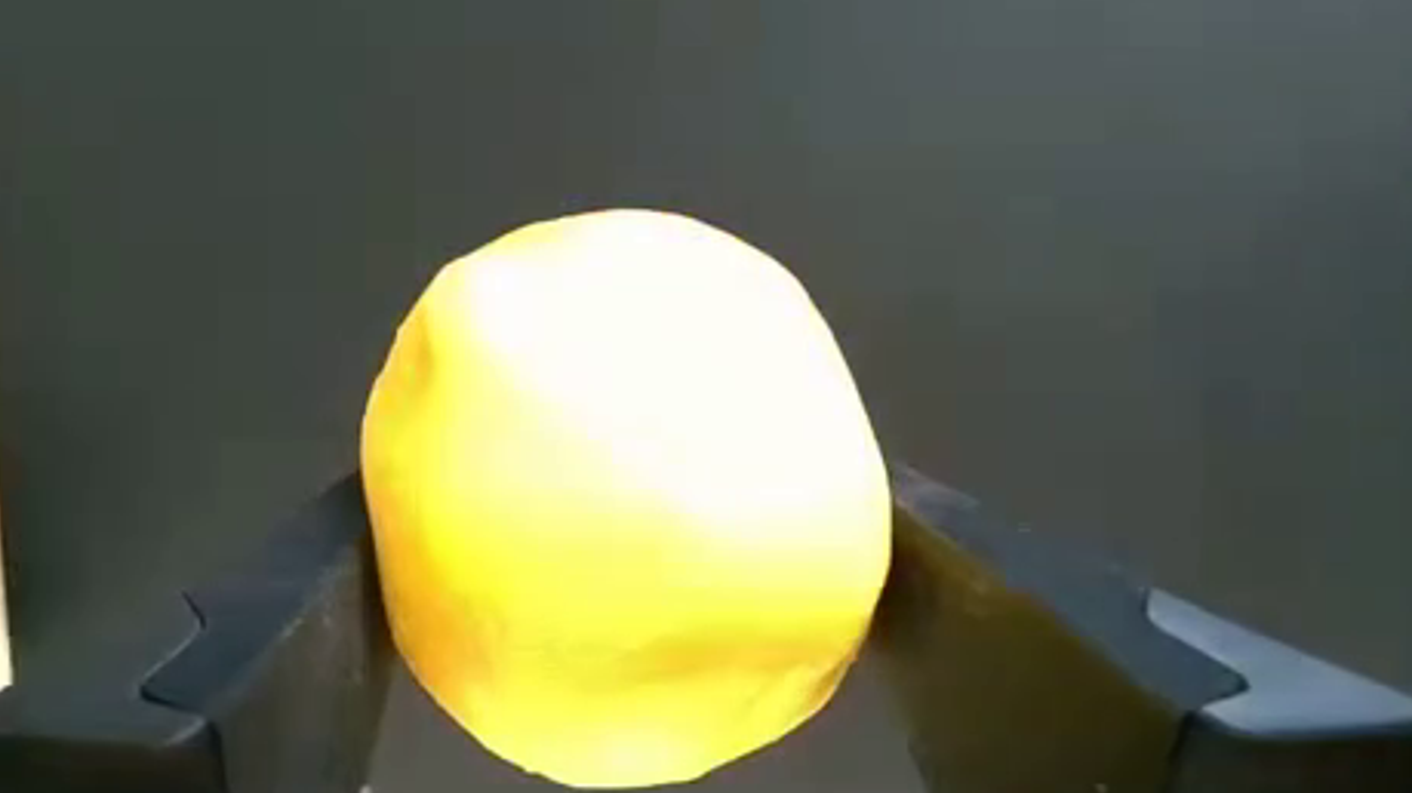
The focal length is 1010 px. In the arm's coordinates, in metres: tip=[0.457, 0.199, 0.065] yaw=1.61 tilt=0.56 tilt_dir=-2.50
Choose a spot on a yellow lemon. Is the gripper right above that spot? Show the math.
Yellow lemon: at (626, 493)
Where the gripper would land: (657, 524)
Error right in the picture ≈ 0.005 m (measured in the arm's xy plane; from this camera angle, the point appears left of the landing spot)
Error up in the picture ≈ 0.005 m
Picture right, in the arm's axes = (cos(yaw), sin(yaw)) = (cos(1.61), sin(1.61)) = (-0.039, 0.999)
Picture up, in the arm's axes = (-sin(yaw), cos(yaw)) = (-0.999, -0.039)
Move = error right × picture right + error up × picture up = 0.005 × (-0.039, 0.999) + 0.005 × (-0.999, -0.039) = (-0.005, 0.005) m
New position = tip + move = (0.457, 0.199) + (-0.005, 0.005) = (0.452, 0.204) m
Length of the move = √((-0.005)² + 0.005²) = 0.007 m
Lined up (within 0.02 m)? 0.007 < 0.02, so yes
